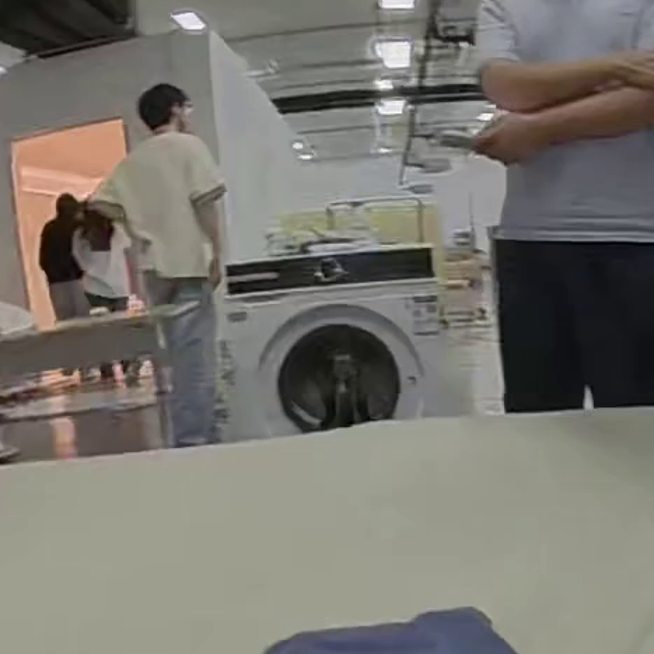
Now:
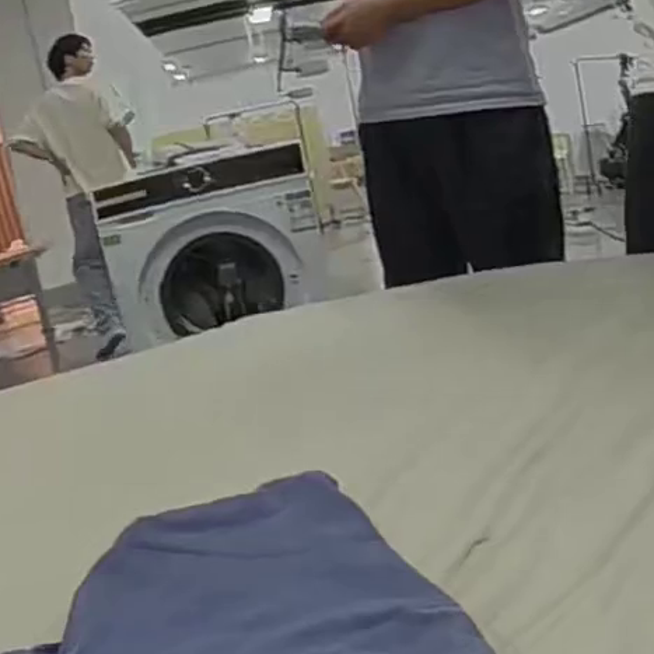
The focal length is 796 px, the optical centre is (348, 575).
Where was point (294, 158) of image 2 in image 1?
[425, 262]
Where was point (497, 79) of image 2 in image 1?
[639, 212]
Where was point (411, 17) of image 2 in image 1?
[562, 140]
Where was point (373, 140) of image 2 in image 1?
[509, 257]
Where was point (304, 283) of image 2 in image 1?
[422, 387]
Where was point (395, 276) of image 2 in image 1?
[519, 396]
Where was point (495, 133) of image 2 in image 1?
[631, 266]
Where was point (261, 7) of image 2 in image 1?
[392, 99]
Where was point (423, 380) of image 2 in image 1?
[564, 521]
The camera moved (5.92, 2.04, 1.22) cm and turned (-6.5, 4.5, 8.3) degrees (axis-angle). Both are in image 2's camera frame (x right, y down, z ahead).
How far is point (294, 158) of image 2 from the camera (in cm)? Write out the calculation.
Match in image 1: (425, 262)
Lens distortion: too large to triangulate
Estimated depth ≈ 194.2 cm
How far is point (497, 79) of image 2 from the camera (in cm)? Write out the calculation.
Match in image 1: (639, 212)
Lens distortion: too large to triangulate
Estimated depth ≈ 131.2 cm
